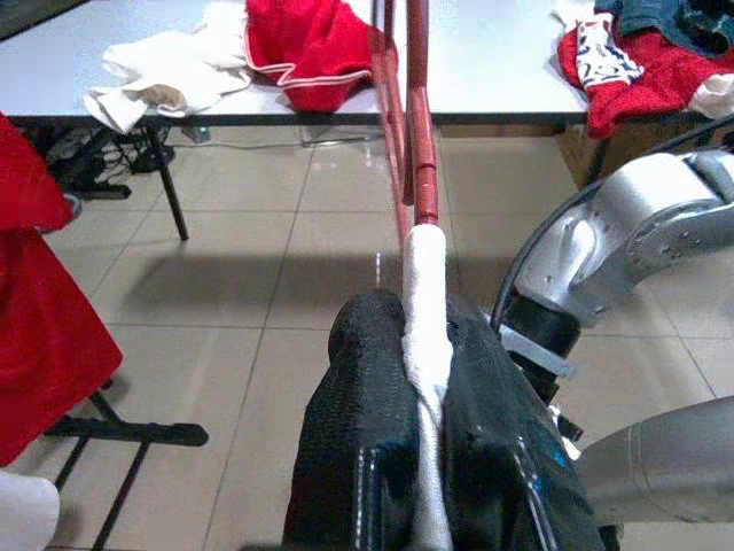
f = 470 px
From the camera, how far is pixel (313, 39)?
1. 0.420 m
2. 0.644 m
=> 2
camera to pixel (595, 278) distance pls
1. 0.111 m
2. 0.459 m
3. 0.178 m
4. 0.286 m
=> 4
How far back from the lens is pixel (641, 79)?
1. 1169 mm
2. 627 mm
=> 2
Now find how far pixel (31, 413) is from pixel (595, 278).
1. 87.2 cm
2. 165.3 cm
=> 1
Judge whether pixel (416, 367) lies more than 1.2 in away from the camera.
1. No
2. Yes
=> 2
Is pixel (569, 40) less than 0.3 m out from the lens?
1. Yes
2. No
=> 2
